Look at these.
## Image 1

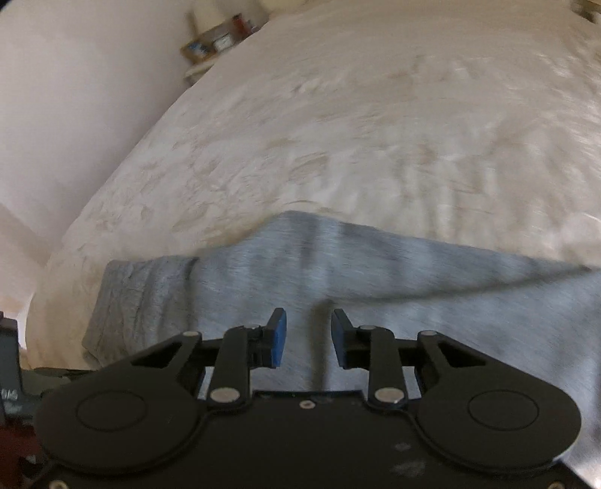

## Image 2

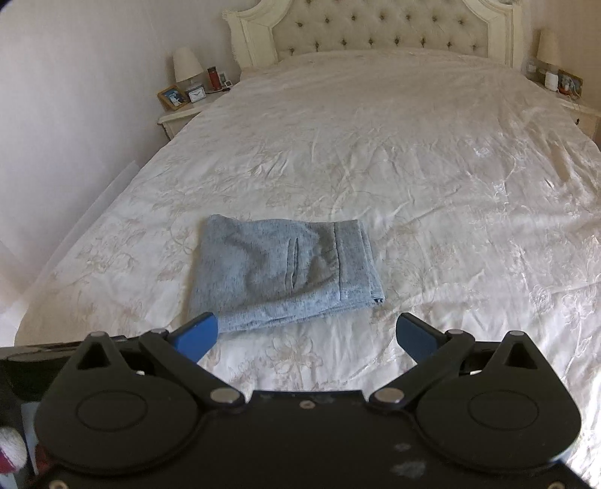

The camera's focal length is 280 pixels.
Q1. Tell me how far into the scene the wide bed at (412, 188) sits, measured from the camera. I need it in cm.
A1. 53.8 centimeters

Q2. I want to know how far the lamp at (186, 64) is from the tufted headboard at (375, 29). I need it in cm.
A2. 118.2 centimeters

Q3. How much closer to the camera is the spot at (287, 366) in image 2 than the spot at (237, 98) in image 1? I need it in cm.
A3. 22.4 centimeters

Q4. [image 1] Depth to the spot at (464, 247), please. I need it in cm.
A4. 22.1 centimeters

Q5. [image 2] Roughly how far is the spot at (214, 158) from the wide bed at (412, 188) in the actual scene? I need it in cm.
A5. 59.8 centimeters

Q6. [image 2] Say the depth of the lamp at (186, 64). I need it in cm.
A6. 138.1 centimeters

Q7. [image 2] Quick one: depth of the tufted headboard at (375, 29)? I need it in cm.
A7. 118.3 centimeters

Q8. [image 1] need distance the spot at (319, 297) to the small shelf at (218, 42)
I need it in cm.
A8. 161.1 centimeters

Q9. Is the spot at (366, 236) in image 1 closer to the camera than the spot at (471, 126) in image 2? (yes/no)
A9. yes

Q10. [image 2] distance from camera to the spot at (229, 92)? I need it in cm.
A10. 127.8 centimeters

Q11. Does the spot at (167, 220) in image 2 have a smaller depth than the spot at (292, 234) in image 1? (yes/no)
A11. no

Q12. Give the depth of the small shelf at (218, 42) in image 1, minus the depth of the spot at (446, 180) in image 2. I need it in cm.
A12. 64.1 centimeters

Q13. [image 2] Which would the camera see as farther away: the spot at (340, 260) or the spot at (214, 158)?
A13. the spot at (214, 158)

